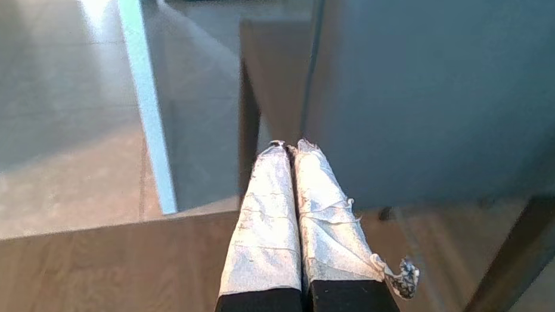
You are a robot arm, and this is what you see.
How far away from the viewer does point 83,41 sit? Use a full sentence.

The z-distance from the camera to point 83,41 is 188.7 cm.

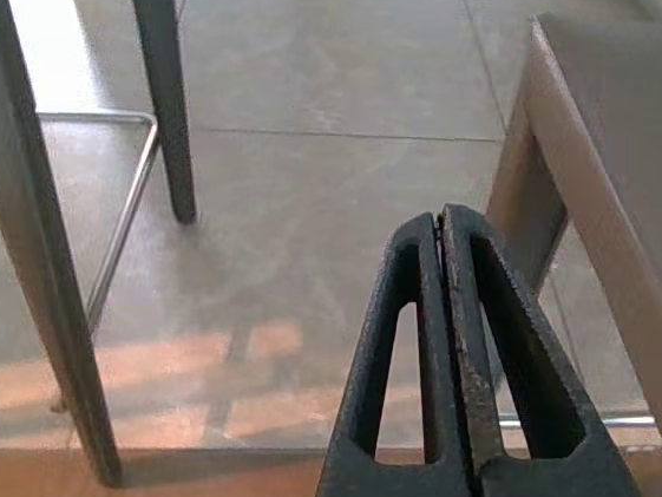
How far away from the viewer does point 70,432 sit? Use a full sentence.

The z-distance from the camera to point 70,432 is 86.0 cm.

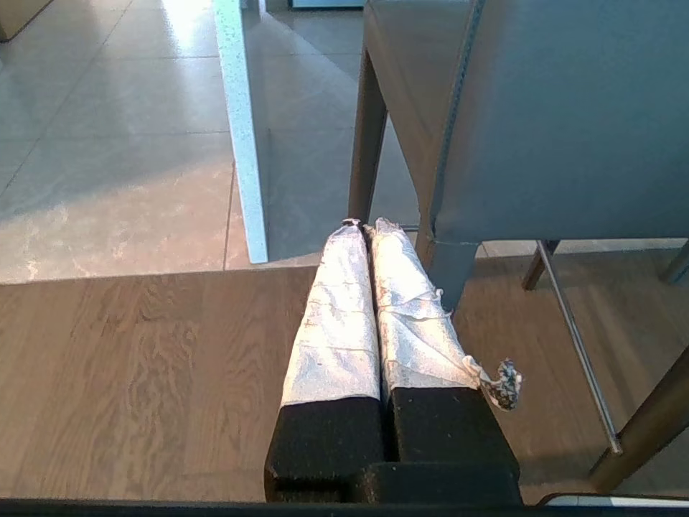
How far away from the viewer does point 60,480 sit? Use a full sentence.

The z-distance from the camera to point 60,480 is 71.2 cm.

